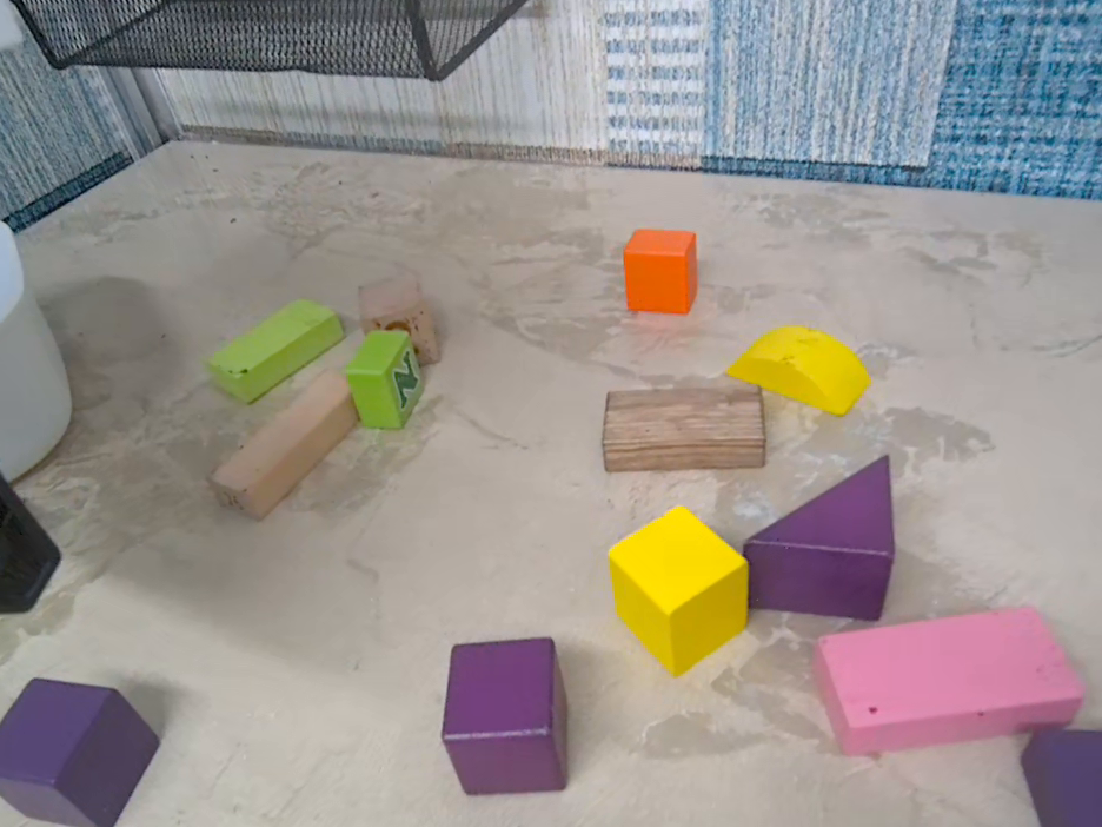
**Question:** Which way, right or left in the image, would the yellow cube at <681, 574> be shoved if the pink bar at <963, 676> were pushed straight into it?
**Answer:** left

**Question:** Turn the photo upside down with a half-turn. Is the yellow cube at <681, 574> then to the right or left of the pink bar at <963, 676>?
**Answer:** right

